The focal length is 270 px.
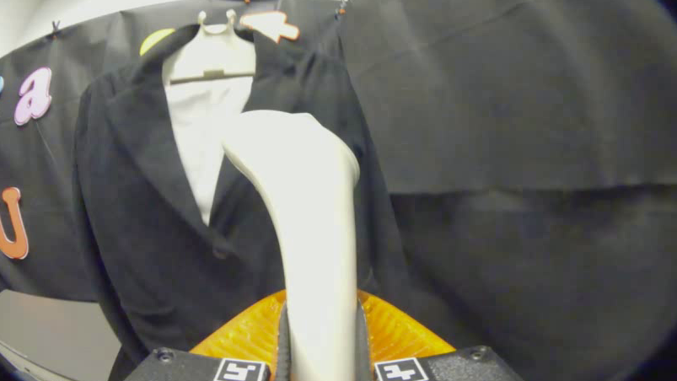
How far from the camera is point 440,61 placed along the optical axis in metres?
0.478

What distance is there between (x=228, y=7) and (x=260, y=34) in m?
0.643

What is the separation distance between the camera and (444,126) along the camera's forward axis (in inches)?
20.41

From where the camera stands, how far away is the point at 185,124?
0.924 feet

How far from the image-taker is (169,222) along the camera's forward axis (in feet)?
0.847

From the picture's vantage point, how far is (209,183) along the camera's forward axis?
0.292 m

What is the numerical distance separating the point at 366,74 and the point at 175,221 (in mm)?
713

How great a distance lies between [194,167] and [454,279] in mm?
596

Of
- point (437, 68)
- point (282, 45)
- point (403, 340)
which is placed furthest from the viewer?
point (437, 68)

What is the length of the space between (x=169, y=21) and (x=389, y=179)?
36.58 inches

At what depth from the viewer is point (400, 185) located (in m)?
0.685

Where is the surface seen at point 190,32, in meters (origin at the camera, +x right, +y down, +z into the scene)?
(-0.218, -0.269, 0.290)

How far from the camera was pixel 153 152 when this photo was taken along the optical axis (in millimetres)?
252

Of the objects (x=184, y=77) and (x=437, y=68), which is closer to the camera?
(x=184, y=77)

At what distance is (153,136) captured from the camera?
25.5 centimetres

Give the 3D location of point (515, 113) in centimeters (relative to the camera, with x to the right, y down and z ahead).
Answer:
(29.6, -14.3, 36.2)

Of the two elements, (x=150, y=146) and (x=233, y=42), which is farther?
(x=233, y=42)
